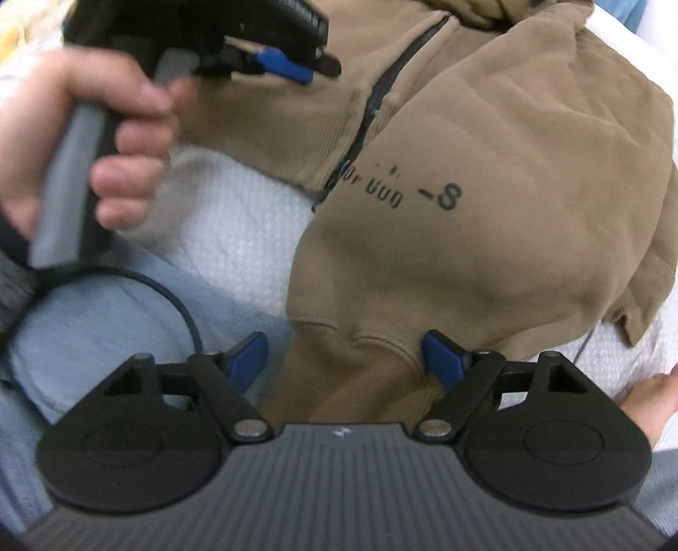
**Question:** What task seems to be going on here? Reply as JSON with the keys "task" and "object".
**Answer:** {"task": "handling a garment with hand-held grippers, possibly to fold or arrange it", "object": "brown zip-up garment"}

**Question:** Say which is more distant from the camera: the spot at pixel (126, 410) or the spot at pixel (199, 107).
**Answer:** spot at pixel (199, 107)

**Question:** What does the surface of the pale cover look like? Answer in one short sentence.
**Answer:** It has a fine, repeating dotted or quilted texture.

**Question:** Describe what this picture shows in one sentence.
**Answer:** A brown zip-up garment lies on a pale textured cover, with a black gripper with blue pads in the foreground and a hand holding another black and grey device with a blue tip at the left.

